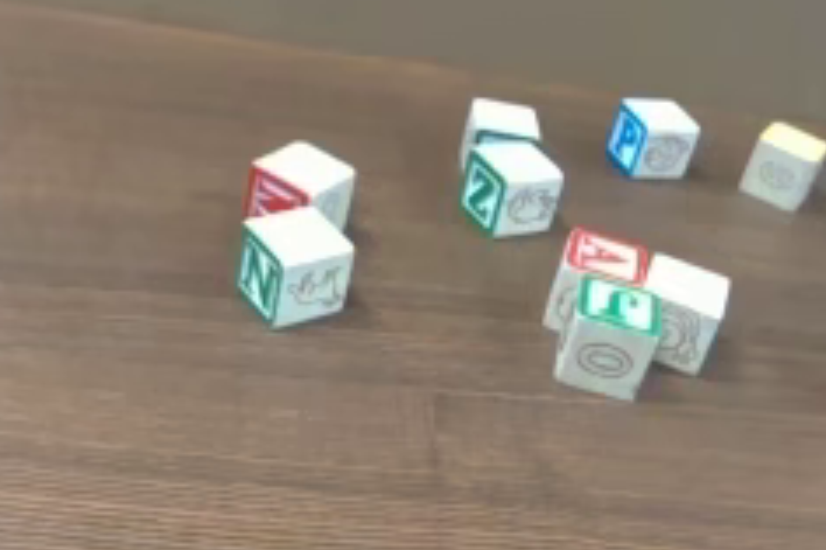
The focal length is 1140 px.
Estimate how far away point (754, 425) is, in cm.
41.1
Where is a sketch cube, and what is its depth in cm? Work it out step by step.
Pixel: (656, 134)
Edge pixels: (610, 138), (698, 138)
Apparent span = 698 - 610 = 88 px
Physical span ≈ 4.2 cm
Depth = focal length · physical span / apparent span = 1140 · 4.2 / 88 = 54.4 cm
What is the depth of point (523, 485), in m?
0.36
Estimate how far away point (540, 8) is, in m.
0.62
